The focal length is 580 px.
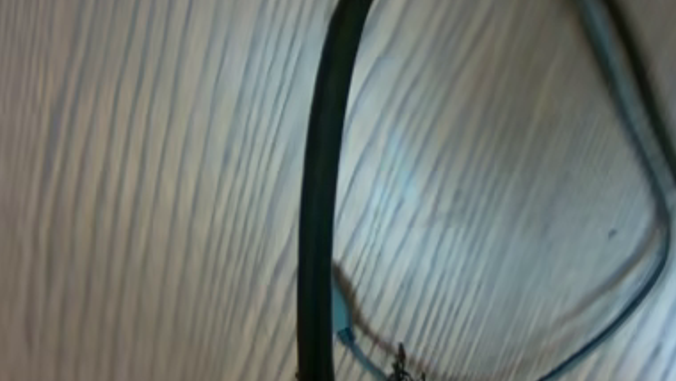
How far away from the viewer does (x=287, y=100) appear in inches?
10.53

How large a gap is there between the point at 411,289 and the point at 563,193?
8.3cm

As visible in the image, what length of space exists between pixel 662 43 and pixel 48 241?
30.7cm

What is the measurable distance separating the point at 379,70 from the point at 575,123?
89mm

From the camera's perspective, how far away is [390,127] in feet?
0.856

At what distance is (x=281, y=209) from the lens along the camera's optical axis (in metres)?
0.279

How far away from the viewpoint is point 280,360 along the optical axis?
297mm

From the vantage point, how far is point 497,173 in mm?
256

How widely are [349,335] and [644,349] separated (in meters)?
0.141

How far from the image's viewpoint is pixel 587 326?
26.3cm

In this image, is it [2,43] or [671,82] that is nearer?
[671,82]

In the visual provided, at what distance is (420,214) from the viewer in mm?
267

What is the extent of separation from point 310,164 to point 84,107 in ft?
0.376

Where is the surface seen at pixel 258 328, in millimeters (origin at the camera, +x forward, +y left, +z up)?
(295, 40, -70)

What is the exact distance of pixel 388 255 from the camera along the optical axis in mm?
274

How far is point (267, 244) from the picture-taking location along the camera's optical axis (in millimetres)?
284

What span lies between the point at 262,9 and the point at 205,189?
0.089m

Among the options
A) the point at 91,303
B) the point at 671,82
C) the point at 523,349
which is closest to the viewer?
the point at 671,82

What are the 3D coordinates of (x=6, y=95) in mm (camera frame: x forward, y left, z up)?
(294, 162, 47)

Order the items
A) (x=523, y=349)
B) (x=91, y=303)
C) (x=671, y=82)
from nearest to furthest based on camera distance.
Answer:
(x=671, y=82)
(x=523, y=349)
(x=91, y=303)

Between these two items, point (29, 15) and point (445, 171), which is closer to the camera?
point (445, 171)

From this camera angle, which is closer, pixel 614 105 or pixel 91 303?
pixel 614 105

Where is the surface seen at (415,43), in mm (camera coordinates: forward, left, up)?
(251, -34, 64)
